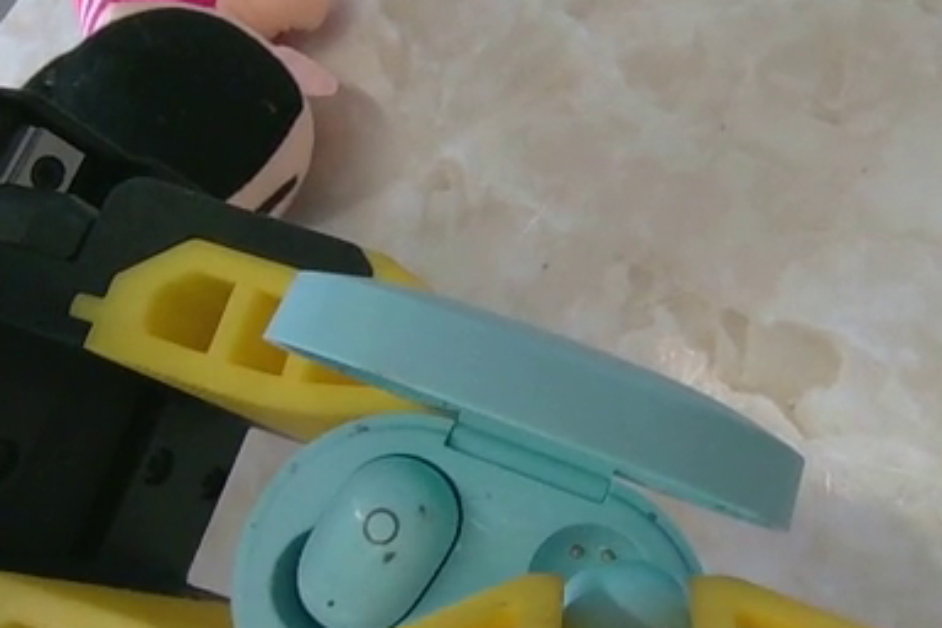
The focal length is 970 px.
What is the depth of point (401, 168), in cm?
37.0
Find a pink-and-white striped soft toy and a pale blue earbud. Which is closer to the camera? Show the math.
Pink-and-white striped soft toy: at (185, 74), depth ≈ 33.0 cm
Pale blue earbud: at (386, 533), depth ≈ 11.0 cm
Comparison: 11.0 < 33.0
Closer: pale blue earbud
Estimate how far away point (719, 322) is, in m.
0.289
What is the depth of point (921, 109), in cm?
28.1
